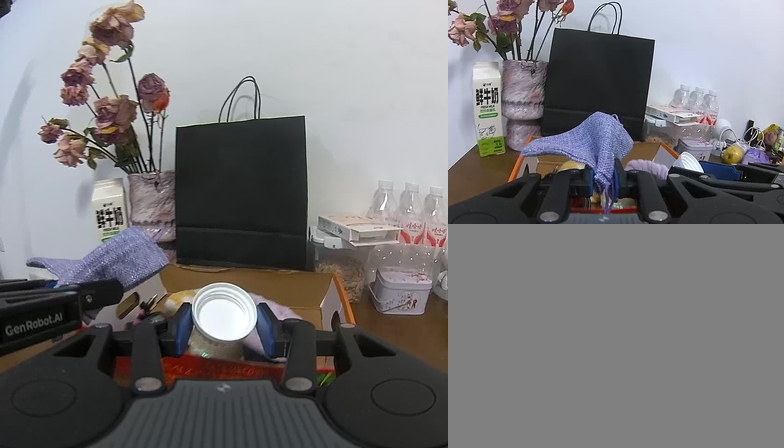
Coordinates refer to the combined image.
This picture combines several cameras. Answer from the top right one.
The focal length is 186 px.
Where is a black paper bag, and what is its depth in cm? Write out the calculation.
Pixel: (598, 83)
Edges: (547, 65), (650, 77)
Size in the image = √((650 − 547)² + (77 − 65)²) = 104 px
True size ≈ 25.3 cm
Distance = focal length × true size / size in the image = 186 × 25.3 / 104 = 45.2 cm
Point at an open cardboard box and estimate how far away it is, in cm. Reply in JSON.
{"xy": [649, 151], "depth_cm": 46.7}
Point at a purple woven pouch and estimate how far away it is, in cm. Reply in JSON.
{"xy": [590, 142], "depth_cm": 16.8}
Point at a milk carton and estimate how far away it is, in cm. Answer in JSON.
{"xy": [487, 110], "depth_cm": 38.4}
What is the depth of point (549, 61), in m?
0.421
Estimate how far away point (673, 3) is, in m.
0.505
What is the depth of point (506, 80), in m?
0.405
